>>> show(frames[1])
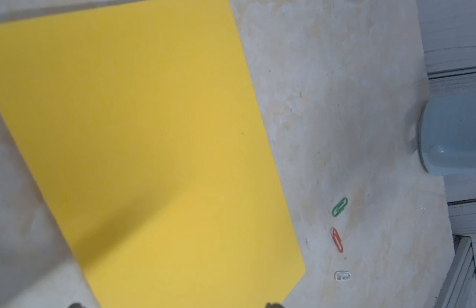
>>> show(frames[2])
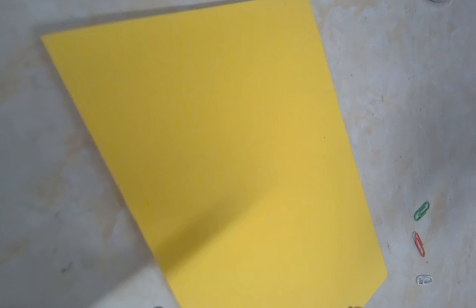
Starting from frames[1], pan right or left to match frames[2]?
left
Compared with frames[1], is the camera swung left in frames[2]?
yes
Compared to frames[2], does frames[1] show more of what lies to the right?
yes
